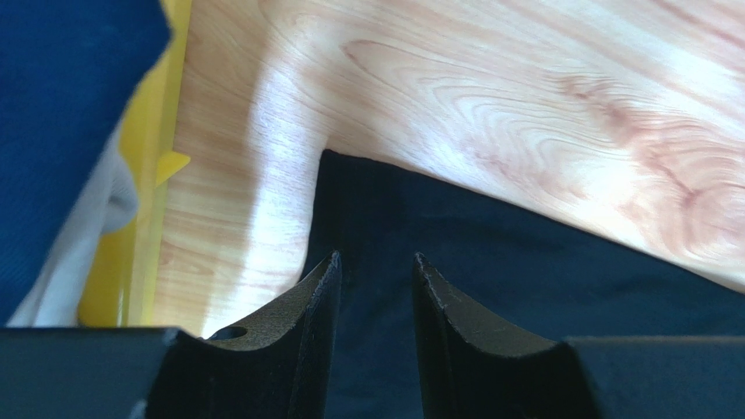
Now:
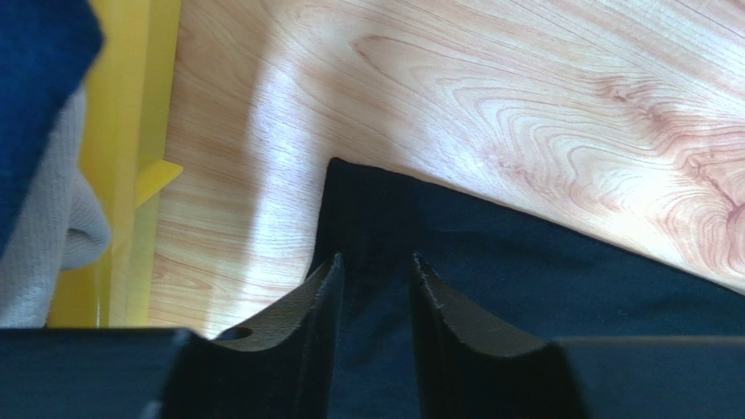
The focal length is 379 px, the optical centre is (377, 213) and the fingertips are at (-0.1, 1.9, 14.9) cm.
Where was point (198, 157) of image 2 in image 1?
[203, 150]
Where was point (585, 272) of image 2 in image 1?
[557, 255]
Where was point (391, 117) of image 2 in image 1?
[378, 113]
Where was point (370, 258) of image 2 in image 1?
[360, 243]
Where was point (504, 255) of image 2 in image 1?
[483, 239]
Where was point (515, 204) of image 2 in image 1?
[491, 192]
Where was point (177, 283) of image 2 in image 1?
[181, 269]
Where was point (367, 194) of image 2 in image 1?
[357, 183]
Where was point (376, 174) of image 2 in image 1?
[365, 164]
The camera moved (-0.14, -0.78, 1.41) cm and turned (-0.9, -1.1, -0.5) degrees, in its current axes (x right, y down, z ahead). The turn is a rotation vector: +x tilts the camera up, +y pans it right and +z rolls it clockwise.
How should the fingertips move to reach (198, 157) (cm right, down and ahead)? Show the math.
Match in image 1: (203, 150)
Lens distortion: small
With the camera's turn undone = (203, 150) rotated by (0.9, 1.1, 0.5) degrees = (212, 143)
Shift in x = 212 - 198 = 14 px
Pixels from centre = 212 - 377 = -165 px
Depth = (focal length * move right - pixels from centre * move ahead) / shift = (379 * (-0.14) - (-165) * 1.41) / 14 = (-53.06 - (-232.65)) / 14 = 179.59 / 14 = 12.8 cm
Right of the camera = (x - centre x) * depth / focal length = (198 - 377) * 12.8 / 379 = -6.0 cm
Down from the camera = (y - centre y) * depth / focal length = (157 - 213) * 12.8 / 379 = -1.9 cm
From the fingertips = (right, down, depth) - fingertips = (-6.0, -1.9, 12.8) - (-0.1, 1.9, 14.9) = (-5.9, -3.8, -2.1) cm
Between the fingers? no
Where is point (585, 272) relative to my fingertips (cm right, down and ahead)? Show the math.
Match in image 1: (557, 255)
Lens distortion: small
With the camera's turn undone = (557, 255) rotated by (0.9, 1.1, 0.5) degrees = (565, 251)
Shift in y = 251 - 272 = -21 px
Pixels from centre = 251 - 213 = 38 px
Depth = (focal length * move down - pixels from centre * move ahead) / shift = (379 * (-0.78) - 38 * 1.41) / (-21) = (-295.62 - 53.58) / (-21) = -349.2 / (-21) = 16.6 cm
Right of the camera = (x - centre x) * depth / focal length = (585 - 377) * 16.6 / 379 = 9.1 cm
Down from the camera = (y - centre y) * depth / focal length = (272 - 213) * 16.6 / 379 = 2.6 cm
From the fingertips = (right, down, depth) - fingertips = (9.1, 2.6, 16.6) - (-0.1, 1.9, 14.9) = (9.2, 0.7, 1.7) cm
Between the fingers? no
